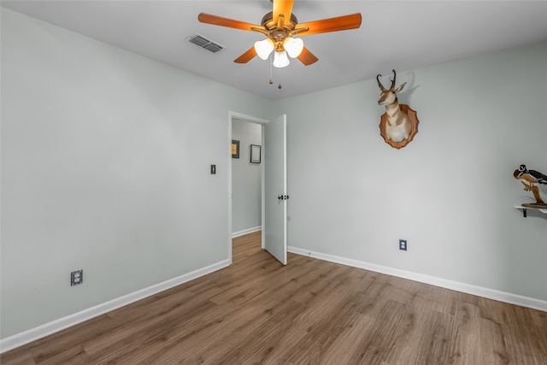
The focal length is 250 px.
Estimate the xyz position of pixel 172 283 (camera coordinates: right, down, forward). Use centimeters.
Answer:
(-115, 114, 285)

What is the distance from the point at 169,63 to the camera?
2.77m

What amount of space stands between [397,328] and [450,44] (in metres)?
2.59

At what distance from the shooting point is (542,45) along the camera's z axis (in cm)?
233

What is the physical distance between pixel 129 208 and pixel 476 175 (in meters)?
3.57

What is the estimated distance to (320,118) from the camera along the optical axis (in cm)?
373

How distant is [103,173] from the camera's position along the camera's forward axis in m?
2.33

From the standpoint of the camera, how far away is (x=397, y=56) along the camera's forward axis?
2602 millimetres

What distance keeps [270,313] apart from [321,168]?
214 cm

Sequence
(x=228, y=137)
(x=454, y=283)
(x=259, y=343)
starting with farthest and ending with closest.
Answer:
(x=228, y=137), (x=454, y=283), (x=259, y=343)

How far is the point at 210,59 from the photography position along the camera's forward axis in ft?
8.71

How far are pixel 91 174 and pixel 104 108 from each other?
623 mm

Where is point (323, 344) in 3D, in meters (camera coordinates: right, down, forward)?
(0.37, 1.21, 1.87)

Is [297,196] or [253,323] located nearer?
[253,323]

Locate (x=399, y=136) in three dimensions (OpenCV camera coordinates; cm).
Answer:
(149, -54, 296)

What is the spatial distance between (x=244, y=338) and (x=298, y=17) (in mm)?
2521

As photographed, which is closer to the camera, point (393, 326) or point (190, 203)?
point (393, 326)

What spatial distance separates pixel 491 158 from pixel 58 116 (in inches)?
159

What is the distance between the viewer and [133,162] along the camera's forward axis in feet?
8.34

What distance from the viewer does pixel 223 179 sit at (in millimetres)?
3439

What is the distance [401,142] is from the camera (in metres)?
3.02

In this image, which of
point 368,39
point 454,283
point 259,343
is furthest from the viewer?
point 454,283

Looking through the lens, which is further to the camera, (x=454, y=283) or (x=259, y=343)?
(x=454, y=283)
